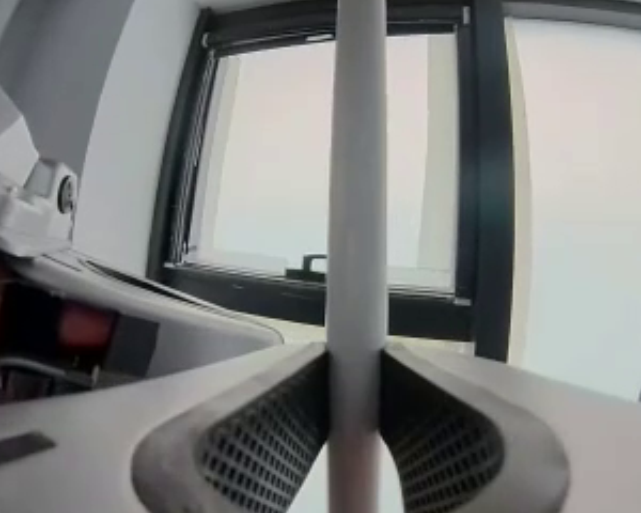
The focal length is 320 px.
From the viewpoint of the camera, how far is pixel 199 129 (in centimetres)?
92.9

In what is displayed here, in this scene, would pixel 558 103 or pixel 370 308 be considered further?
pixel 558 103

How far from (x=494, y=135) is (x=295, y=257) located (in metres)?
0.593

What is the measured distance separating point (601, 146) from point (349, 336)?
92.1 cm

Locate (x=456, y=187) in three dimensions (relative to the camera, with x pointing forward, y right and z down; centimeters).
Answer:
(74.6, 33.8, -16.7)

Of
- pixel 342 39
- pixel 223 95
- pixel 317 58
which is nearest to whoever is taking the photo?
pixel 342 39

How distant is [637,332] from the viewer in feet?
1.941

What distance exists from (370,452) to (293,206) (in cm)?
81.7

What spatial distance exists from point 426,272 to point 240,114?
73.2 centimetres

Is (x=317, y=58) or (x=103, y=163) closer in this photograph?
(x=103, y=163)

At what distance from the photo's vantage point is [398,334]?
0.742 metres

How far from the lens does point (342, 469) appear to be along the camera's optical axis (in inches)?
4.35

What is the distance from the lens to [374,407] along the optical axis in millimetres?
108

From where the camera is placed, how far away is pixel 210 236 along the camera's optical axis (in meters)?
0.989

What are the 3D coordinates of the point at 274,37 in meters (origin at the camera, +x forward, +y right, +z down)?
(0.823, -0.153, -0.641)

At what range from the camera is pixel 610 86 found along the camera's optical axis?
0.591 m

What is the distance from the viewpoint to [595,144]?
620 millimetres
